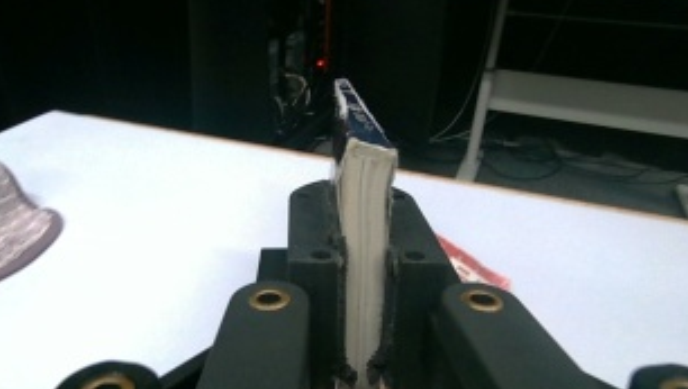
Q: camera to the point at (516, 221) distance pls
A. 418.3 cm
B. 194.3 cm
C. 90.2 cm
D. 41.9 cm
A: D. 41.9 cm
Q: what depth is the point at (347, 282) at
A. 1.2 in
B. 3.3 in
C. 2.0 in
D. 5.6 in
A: B. 3.3 in
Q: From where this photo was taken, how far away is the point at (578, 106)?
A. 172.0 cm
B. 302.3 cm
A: A. 172.0 cm
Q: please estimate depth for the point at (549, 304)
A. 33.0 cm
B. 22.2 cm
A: A. 33.0 cm
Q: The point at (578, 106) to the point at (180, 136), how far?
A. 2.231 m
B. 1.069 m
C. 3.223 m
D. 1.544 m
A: D. 1.544 m
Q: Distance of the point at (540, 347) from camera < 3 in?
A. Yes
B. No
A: A. Yes
